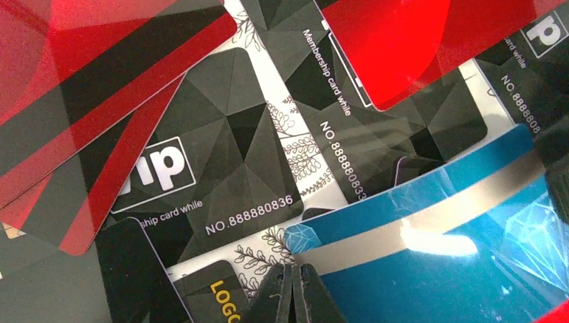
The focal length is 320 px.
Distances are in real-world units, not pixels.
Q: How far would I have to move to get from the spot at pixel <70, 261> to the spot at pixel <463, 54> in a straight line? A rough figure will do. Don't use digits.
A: five inches
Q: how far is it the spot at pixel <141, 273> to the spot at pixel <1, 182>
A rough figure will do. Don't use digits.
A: two inches
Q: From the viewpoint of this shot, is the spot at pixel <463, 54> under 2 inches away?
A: no
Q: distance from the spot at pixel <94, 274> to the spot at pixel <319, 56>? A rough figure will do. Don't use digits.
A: four inches
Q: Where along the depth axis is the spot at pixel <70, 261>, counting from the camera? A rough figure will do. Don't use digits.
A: four inches
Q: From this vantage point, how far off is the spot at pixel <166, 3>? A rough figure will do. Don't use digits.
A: four inches
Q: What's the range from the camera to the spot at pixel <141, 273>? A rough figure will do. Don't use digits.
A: four inches
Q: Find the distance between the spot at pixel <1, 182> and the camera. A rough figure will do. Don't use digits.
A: three inches
